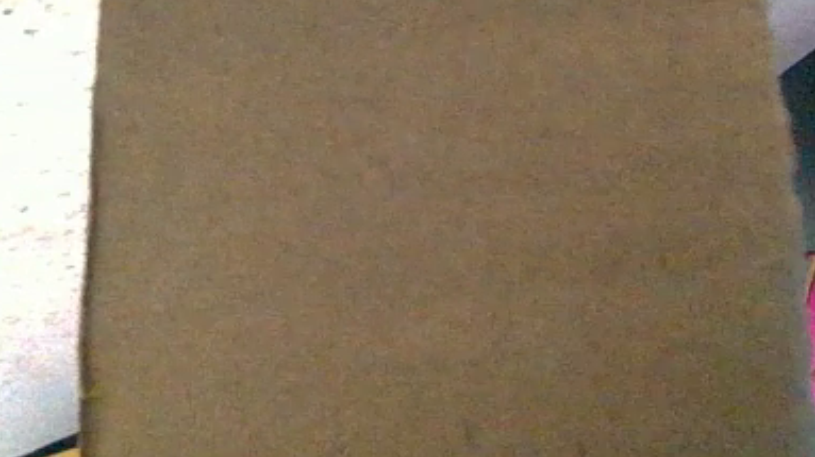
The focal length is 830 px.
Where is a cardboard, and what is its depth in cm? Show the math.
Pixel: (443, 347)
Opposite edges: (97, 168), (789, 165)
Apparent span = √((789 − 97)² + (168 − 165)²) = 692 px
Actual span ≈ 4.9 cm
Depth = focal length × actual span / apparent span = 830 × 4.9 / 692 = 5.9 cm
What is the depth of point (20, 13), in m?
0.151
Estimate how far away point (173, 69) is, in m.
0.060
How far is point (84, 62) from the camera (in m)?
0.176
